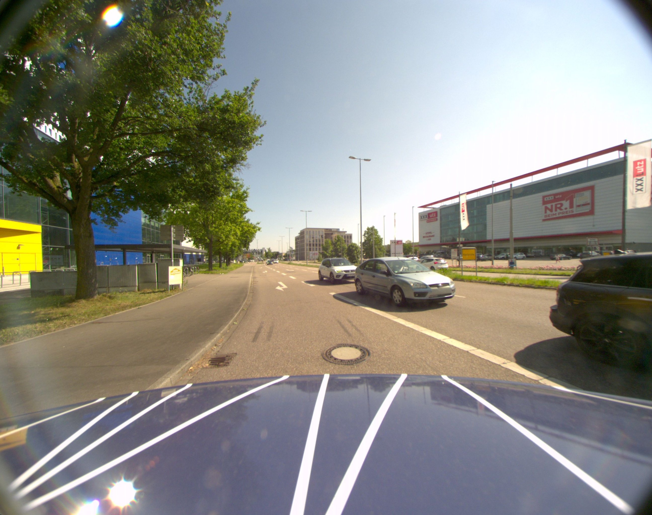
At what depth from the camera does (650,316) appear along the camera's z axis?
8.45 ft

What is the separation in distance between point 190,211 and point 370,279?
28553 mm

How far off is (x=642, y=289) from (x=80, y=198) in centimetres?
1226

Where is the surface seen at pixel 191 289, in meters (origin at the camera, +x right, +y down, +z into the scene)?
(-7.41, 1.60, 12.52)

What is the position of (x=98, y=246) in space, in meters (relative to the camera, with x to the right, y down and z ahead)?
(-33.06, -2.01, 33.16)

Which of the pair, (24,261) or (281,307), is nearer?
(281,307)

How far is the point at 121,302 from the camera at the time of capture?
27.5ft

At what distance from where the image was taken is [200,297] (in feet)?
33.1

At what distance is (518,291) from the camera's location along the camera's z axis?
9230 millimetres

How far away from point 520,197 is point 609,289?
101193 mm

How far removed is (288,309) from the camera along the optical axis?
786 centimetres

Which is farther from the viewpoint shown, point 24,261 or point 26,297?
point 24,261

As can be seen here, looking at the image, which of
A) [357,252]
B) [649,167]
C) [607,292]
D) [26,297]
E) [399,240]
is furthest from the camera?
[357,252]

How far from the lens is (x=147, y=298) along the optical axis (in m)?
9.97

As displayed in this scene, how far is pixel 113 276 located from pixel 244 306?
8.03 meters

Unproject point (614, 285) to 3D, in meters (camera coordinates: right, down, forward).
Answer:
(4.01, 0.35, 3.19)

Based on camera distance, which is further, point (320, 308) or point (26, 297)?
point (26, 297)

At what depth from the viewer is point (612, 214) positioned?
194 feet

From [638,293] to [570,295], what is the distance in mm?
658

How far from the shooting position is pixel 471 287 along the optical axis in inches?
426

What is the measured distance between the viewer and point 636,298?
2757mm

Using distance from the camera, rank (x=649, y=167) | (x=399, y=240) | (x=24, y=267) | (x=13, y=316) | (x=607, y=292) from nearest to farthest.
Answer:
(x=607, y=292) → (x=13, y=316) → (x=649, y=167) → (x=24, y=267) → (x=399, y=240)

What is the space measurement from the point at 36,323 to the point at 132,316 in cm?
237
